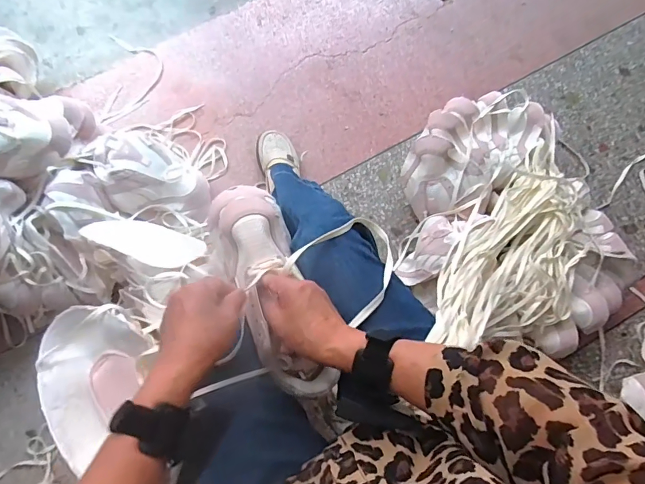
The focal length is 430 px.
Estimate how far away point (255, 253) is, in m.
0.472
